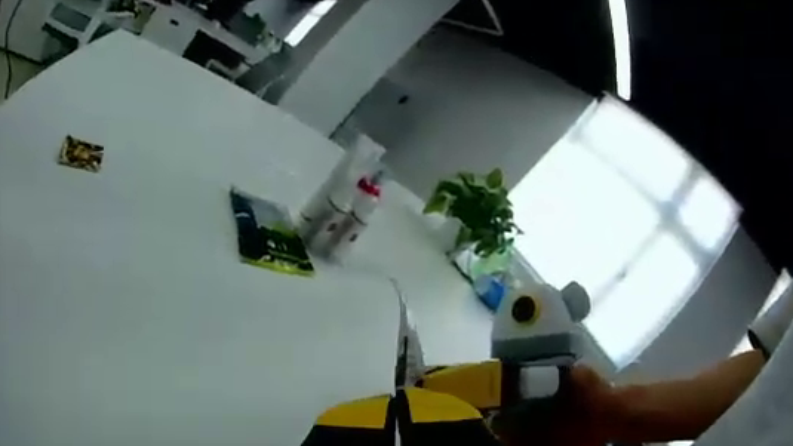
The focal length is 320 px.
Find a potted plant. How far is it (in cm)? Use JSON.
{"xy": [472, 199], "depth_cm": 114.9}
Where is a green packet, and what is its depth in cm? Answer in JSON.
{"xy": [271, 243], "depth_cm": 40.0}
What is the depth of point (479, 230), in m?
1.127
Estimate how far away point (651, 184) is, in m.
1.798
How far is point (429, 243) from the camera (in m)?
1.099
